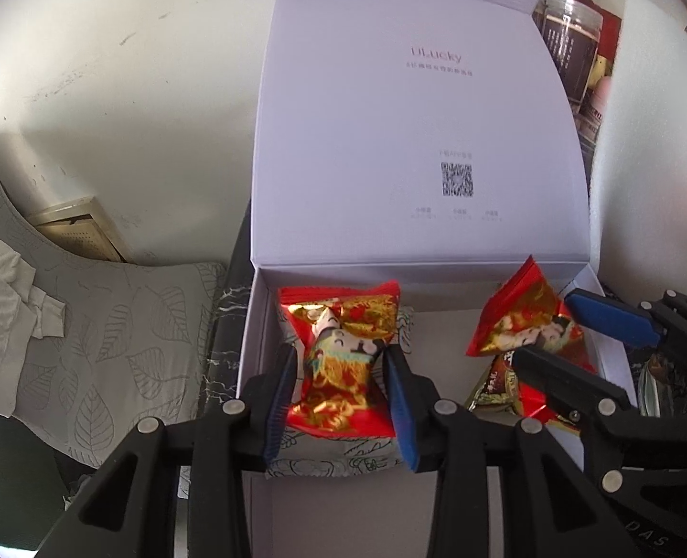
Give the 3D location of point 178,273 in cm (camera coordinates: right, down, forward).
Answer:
(-36.0, -1.1, 56.9)

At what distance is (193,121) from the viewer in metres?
0.342

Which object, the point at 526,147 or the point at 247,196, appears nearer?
the point at 526,147

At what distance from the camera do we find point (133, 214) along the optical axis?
0.491 m

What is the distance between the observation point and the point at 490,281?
16.7 centimetres

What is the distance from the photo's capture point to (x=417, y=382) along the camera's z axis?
0.091 meters

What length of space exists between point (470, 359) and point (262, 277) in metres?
0.141

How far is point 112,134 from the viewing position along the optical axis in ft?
1.099

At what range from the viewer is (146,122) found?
13.00 inches

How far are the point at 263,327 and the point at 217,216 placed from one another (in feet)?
1.402

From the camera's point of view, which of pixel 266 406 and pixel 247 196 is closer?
pixel 266 406

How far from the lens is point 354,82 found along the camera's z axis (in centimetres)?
14.4

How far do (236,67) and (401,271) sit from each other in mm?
336

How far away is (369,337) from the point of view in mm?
112

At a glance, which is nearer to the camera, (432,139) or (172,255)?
(432,139)

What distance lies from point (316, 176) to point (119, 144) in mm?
459

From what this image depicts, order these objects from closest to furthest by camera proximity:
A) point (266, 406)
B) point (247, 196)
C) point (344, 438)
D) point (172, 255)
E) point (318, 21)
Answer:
point (266, 406), point (344, 438), point (318, 21), point (247, 196), point (172, 255)

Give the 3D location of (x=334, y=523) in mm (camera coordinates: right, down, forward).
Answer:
(-5, 138, 123)

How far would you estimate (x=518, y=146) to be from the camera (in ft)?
0.477

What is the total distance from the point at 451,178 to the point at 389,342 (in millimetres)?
97

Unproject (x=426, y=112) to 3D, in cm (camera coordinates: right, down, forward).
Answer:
(4.8, -9.6, 14.5)

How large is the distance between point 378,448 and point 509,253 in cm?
12.7

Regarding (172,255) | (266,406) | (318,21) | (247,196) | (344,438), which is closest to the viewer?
(266,406)
